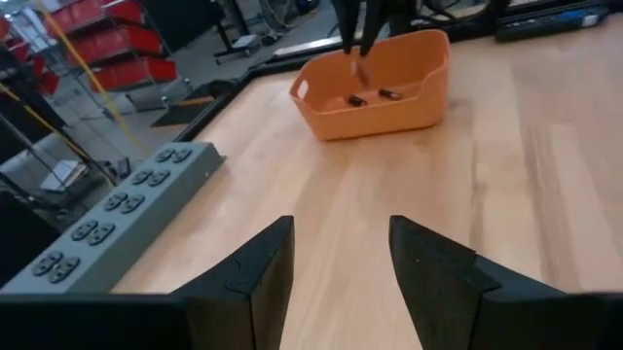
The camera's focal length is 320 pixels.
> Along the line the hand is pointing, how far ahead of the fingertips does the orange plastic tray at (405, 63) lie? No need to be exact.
38 cm
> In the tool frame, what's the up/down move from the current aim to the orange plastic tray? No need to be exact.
up by 6 cm
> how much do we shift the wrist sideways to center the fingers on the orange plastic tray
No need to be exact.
right by 12 cm
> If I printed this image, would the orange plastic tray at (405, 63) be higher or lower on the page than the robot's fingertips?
higher
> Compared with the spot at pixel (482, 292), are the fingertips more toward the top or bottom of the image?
top
